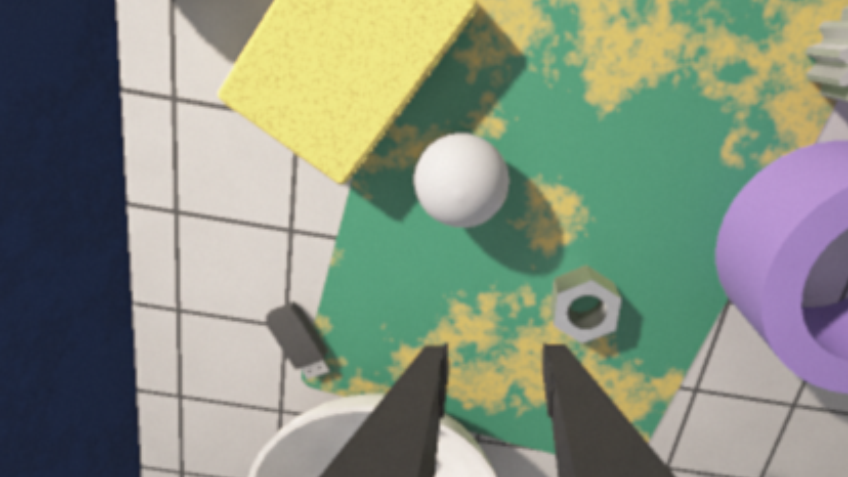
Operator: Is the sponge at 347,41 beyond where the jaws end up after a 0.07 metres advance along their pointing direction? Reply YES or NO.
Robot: YES
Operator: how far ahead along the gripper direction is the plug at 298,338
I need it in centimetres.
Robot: 11.3 centimetres
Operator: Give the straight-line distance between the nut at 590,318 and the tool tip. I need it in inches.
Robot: 5.6 inches
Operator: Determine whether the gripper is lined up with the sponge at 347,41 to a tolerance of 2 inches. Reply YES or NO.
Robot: NO
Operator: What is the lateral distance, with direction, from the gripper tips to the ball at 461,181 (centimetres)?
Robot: 1.4 centimetres to the left
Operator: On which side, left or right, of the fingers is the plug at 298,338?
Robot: Left
